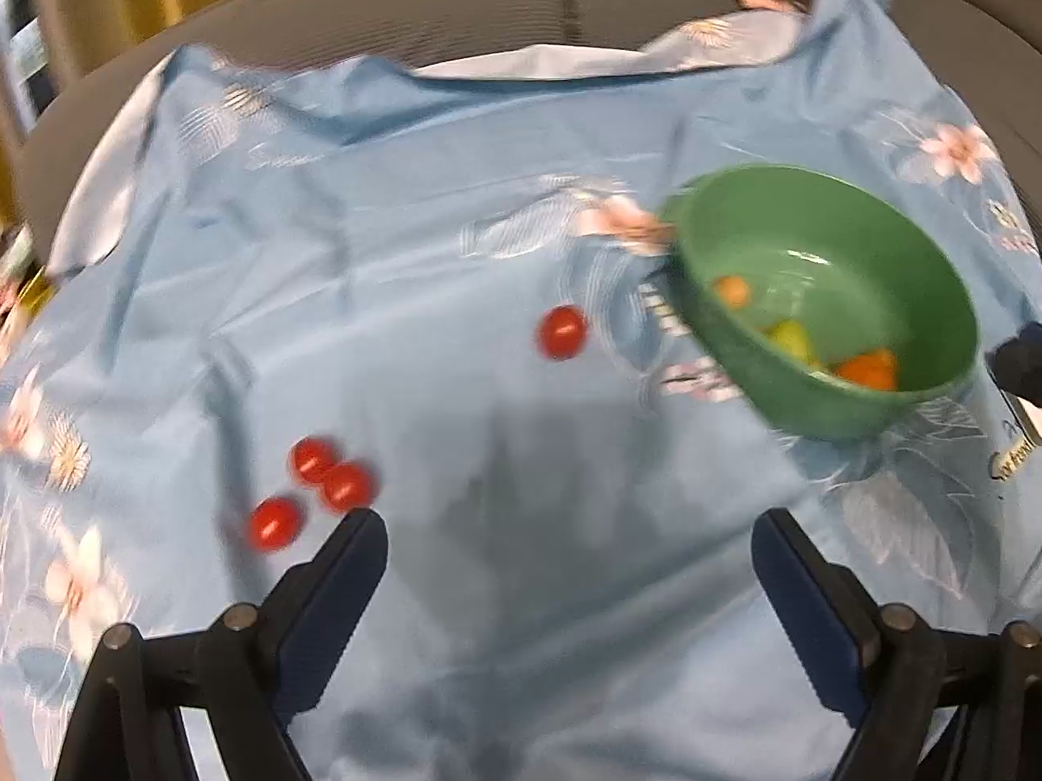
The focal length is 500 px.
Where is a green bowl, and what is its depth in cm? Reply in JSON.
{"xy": [822, 254], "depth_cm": 35.1}
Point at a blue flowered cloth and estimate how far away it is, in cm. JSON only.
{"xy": [571, 699], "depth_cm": 17.8}
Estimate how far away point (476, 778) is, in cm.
15.7
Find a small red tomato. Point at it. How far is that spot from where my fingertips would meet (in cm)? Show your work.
Where the fingertips would meet: at (574, 508), depth ≈ 13.1 cm
Small red tomato: at (562, 334), depth ≈ 28.7 cm
Forward = object depth − fingertip depth = 28.7 − 13.1 = 15.6 cm
Right of the fingertips ≈ -0.7 cm
Down from the fingertips ≈ -6.1 cm
Total distance = √(forward² + right² + down²) = √(15.6² + (-0.7)² + (-6.1)²) = 16.8 cm
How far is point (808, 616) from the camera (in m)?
0.076
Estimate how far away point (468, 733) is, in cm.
17.1
